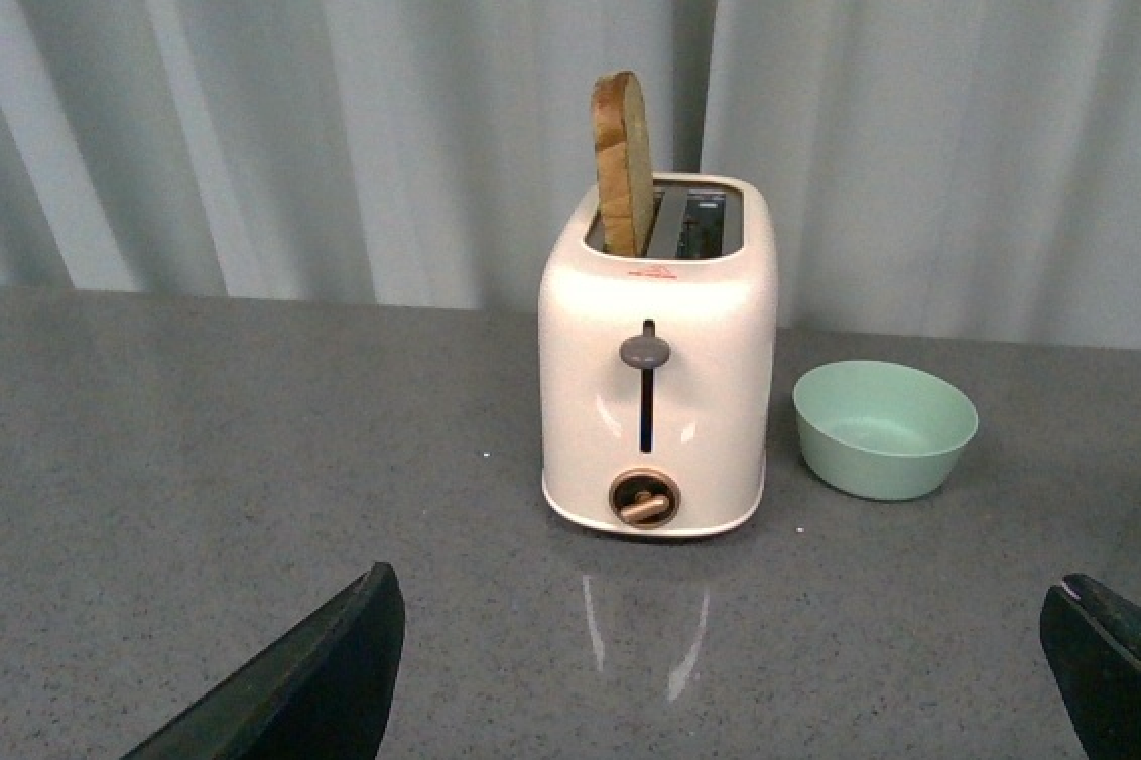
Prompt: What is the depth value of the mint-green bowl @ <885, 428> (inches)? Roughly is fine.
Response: About 23 inches.

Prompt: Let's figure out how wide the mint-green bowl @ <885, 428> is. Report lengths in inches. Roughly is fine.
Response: About 5 inches.

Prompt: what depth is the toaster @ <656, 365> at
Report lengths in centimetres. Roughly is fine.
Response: About 38 centimetres.

